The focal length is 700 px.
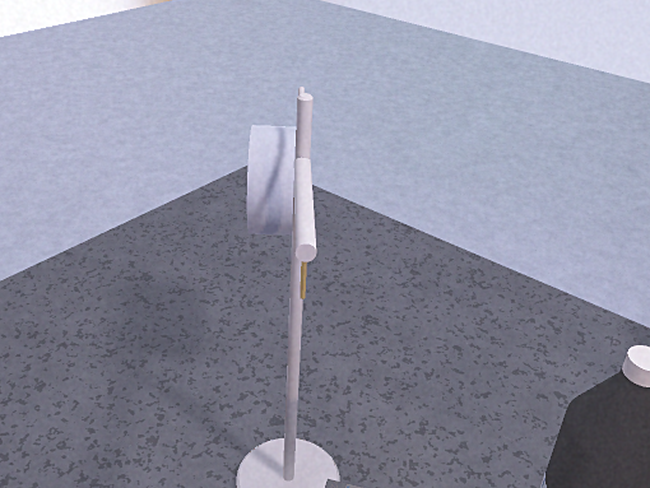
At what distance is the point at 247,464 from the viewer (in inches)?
31.67

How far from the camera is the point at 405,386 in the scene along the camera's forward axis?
943mm

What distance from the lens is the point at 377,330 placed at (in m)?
1.037

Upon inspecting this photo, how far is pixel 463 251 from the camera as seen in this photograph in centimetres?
123.0

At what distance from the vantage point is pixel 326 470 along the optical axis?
2.636 ft

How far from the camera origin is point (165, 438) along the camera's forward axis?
84.6 cm

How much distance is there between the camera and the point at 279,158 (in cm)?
65.9

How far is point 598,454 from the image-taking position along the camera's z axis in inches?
22.01

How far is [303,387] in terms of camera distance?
3.052ft
